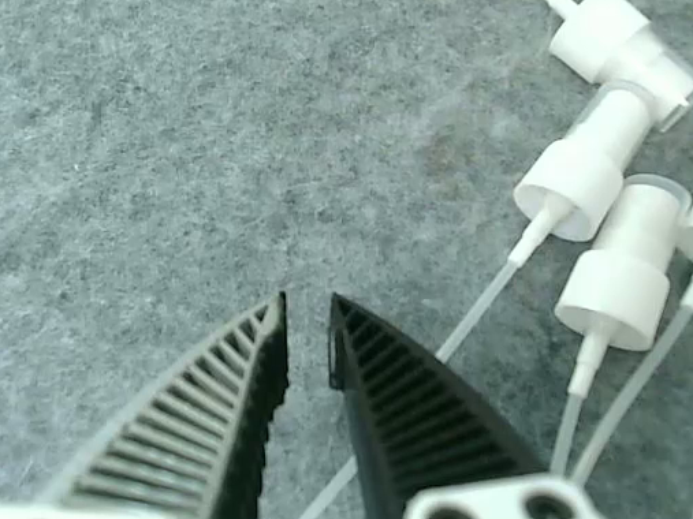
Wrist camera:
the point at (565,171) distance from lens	14.7 centimetres
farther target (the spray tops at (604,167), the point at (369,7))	the point at (369,7)
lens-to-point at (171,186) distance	17.3 centimetres
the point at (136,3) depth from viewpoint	19.1 centimetres
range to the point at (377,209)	16.6 centimetres
